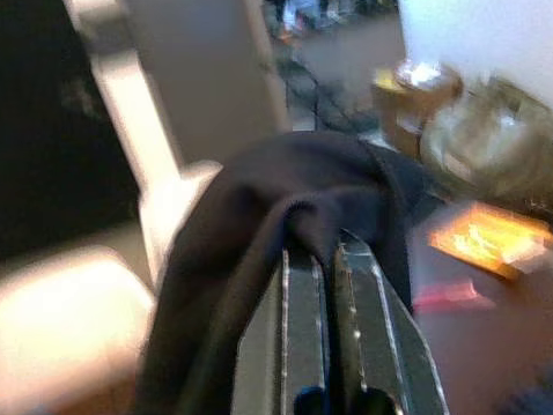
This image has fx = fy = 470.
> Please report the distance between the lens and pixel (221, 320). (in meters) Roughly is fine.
approx. 0.10 meters
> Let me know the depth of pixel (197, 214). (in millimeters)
approx. 120 millimeters
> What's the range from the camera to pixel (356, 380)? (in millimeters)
approx. 67 millimeters
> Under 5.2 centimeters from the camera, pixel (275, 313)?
no
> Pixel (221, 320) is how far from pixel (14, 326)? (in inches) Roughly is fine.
approx. 37 inches
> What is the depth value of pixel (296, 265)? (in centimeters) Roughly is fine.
approx. 9 centimeters
